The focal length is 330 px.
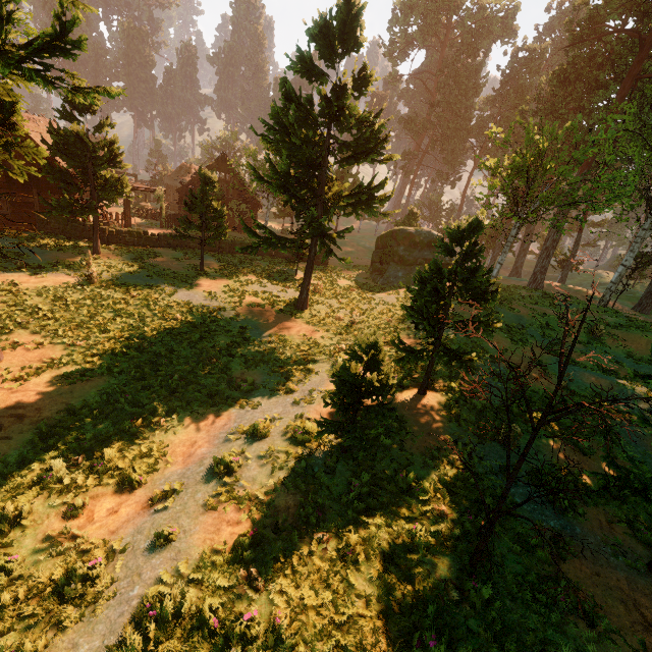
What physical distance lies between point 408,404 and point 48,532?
967 centimetres

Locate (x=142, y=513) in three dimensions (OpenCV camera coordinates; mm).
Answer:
(-4054, 4144, 7188)

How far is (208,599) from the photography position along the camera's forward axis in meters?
5.34

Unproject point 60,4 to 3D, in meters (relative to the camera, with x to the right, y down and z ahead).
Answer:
(-5.43, -6.57, 6.67)

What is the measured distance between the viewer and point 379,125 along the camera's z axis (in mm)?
15102

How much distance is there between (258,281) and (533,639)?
20.1m

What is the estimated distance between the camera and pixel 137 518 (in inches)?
279

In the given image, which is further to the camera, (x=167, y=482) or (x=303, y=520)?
(x=167, y=482)

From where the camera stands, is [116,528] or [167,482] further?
[167,482]

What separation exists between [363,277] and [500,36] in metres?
50.8

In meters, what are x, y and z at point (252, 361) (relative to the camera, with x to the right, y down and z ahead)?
(-3.25, 1.55, 14.34)

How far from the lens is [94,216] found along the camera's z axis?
63.3ft

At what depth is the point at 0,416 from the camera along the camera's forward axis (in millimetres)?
9211

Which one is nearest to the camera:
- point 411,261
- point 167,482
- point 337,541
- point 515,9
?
point 337,541

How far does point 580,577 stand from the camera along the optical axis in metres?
6.37

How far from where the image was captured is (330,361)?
14.4 meters

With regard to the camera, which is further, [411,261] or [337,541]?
[411,261]

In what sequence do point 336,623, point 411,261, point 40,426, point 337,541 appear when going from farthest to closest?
point 411,261
point 40,426
point 337,541
point 336,623

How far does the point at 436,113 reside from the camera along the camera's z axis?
4794 centimetres

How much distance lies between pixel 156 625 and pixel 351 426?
4.92 meters

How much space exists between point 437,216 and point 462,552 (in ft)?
183

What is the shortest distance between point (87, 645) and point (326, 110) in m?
16.7

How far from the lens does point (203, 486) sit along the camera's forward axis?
7.72m
